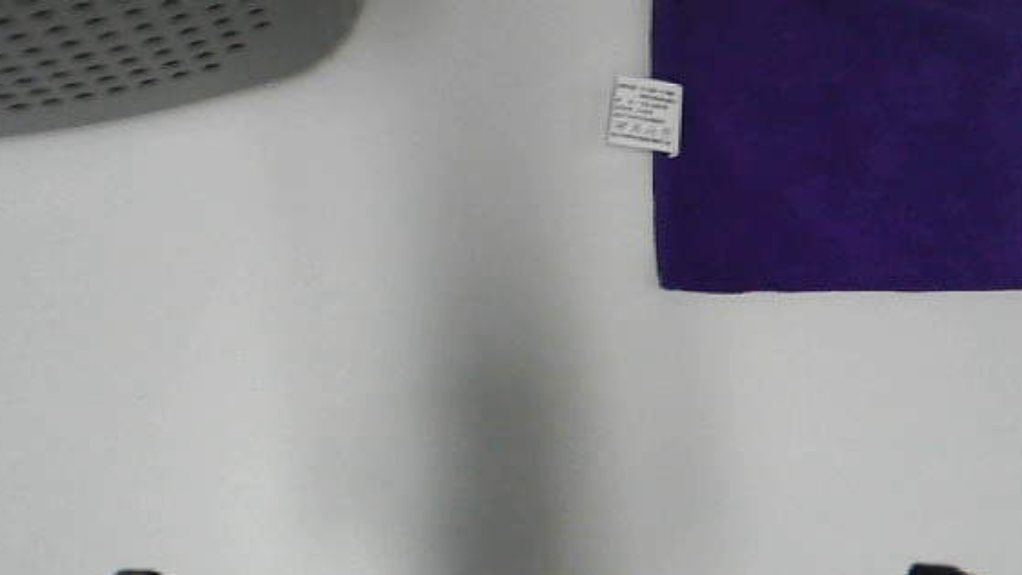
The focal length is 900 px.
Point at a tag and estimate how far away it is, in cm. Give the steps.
Location: (648, 113)
Endpoints: (642, 150), (649, 78)
Size in the image = sqrt((649 - 642)^2 + (150 - 78)^2) = 72 px
True size ≈ 2.8 cm
Distance from the camera = focal length * true size / size in the image = 900 * 2.8 / 72 = 35.0 cm
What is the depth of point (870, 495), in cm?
36.7
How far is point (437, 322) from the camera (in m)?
0.35
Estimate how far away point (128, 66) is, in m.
0.29
